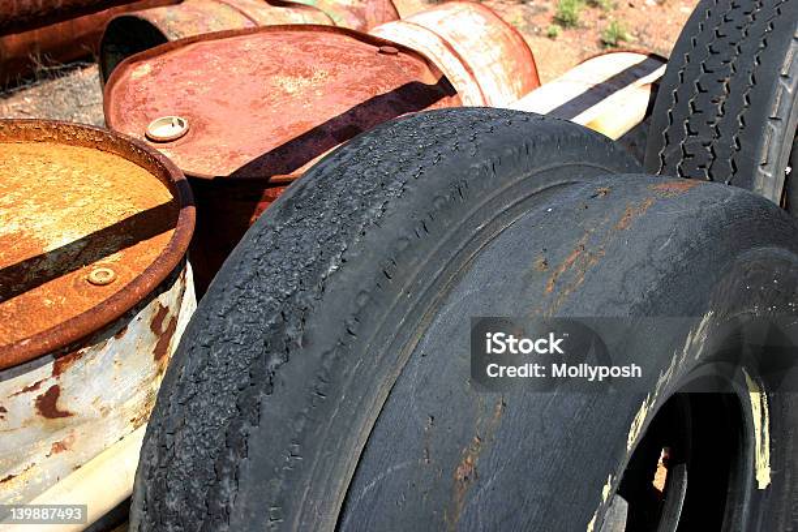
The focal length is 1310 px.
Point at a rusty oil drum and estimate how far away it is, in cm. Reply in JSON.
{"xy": [264, 112], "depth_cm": 215.0}
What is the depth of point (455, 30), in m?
2.783
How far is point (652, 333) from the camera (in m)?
1.389
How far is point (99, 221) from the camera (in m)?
1.783
